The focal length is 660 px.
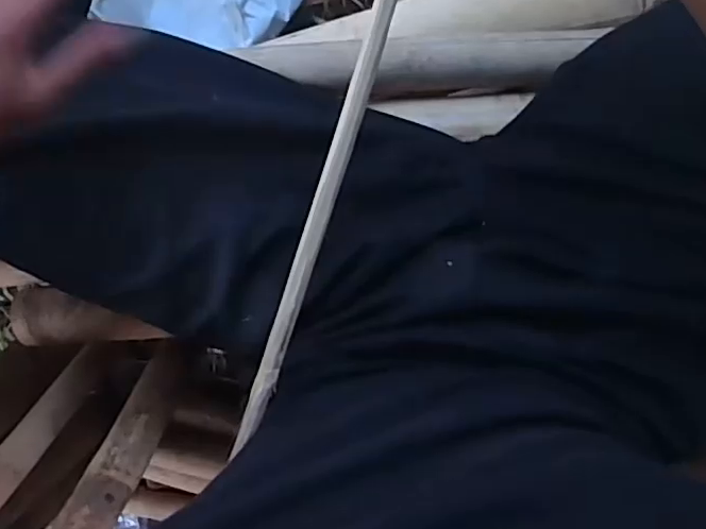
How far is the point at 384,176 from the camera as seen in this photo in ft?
1.322

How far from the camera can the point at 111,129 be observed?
378 mm

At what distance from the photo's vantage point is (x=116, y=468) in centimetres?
53.8

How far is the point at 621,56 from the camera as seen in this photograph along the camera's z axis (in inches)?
15.55

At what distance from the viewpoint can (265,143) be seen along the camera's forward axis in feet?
1.277

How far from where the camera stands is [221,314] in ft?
1.409

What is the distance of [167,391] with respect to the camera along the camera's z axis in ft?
2.186
